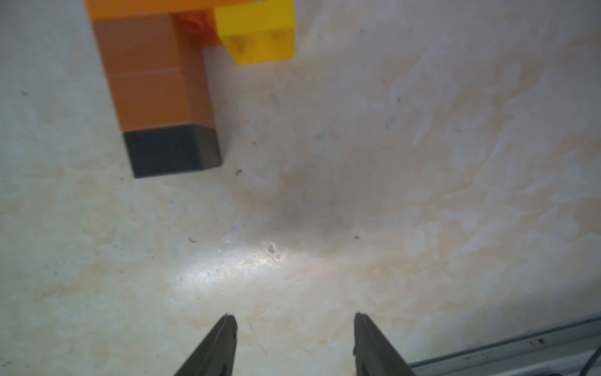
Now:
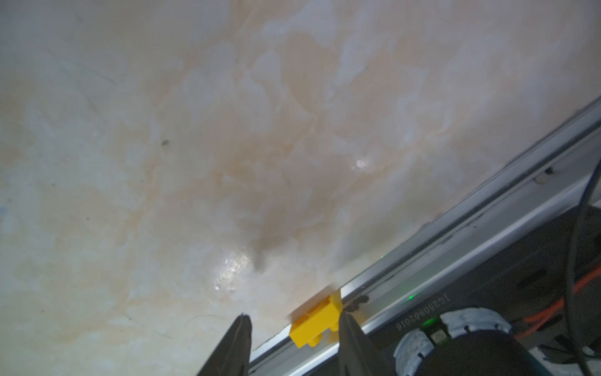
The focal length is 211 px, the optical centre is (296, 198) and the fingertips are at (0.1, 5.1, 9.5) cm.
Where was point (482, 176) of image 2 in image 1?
[512, 332]
